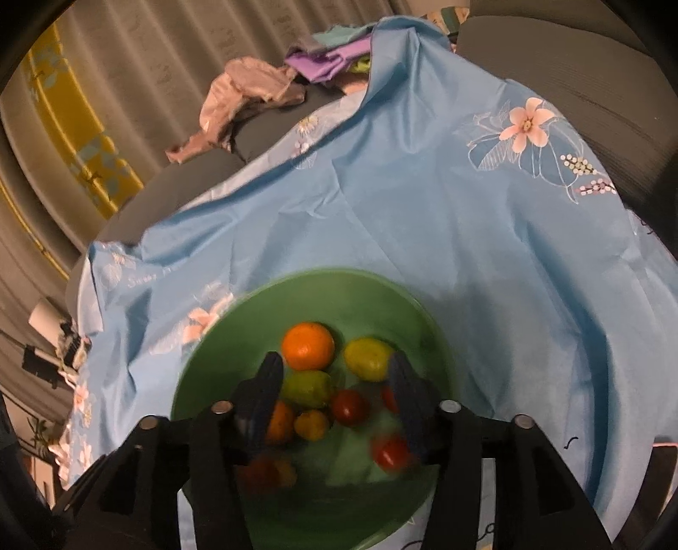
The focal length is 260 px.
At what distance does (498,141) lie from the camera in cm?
31.5

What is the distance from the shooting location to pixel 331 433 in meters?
0.188

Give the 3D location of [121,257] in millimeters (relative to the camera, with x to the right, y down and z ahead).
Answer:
(-546, -84, 488)

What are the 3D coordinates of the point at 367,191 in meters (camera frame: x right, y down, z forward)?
(0.047, -0.158, 0.397)

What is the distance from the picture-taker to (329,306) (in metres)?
0.221

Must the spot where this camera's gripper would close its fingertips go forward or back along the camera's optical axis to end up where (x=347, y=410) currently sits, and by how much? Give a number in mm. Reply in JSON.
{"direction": "forward", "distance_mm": 46}

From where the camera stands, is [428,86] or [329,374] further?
[428,86]

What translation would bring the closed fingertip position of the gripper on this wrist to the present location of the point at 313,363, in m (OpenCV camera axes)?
(-0.021, 0.024, 0.083)

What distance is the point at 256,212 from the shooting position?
0.503 m

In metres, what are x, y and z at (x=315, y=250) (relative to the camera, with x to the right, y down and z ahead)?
(-0.030, -0.054, 0.349)

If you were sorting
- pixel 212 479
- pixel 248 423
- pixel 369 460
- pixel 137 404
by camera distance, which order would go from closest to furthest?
1. pixel 212 479
2. pixel 248 423
3. pixel 369 460
4. pixel 137 404

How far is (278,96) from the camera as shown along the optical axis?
1.357ft

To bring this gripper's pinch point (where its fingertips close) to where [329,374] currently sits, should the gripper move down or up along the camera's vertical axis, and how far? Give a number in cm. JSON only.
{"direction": "down", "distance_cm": 3.6}

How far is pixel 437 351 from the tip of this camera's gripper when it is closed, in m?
0.053

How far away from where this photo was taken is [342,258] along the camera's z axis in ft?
1.052

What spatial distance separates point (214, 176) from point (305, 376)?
0.500m

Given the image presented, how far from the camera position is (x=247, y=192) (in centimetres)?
50.8

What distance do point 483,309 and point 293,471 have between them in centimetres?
21.3

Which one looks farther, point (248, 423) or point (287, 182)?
point (287, 182)

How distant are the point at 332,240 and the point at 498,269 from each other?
213mm

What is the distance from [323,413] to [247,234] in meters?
0.365

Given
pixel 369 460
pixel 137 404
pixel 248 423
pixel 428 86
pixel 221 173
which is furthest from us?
pixel 221 173

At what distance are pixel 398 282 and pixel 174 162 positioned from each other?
62.0 cm

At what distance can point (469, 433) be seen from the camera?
0.200 ft

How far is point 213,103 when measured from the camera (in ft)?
1.425

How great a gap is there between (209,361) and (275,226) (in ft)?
0.750

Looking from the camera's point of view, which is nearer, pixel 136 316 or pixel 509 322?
pixel 509 322
